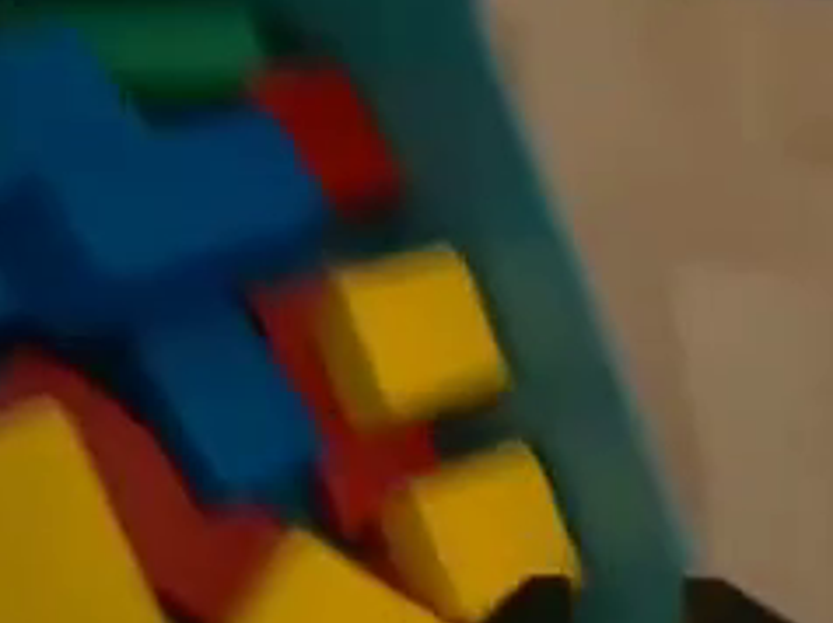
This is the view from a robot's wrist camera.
Input: To crop away whatever lies beyond the small blue block at pixel 232,425, on the side opposite the small square yellow block at pixel 474,530, which edge of the image would you trim, left or right?
Output: Left.
Input: Which of the small blue block at pixel 232,425 or the small square yellow block at pixel 474,530 would come nearer the other if slid leftward in the camera's view?
Output: The small square yellow block.
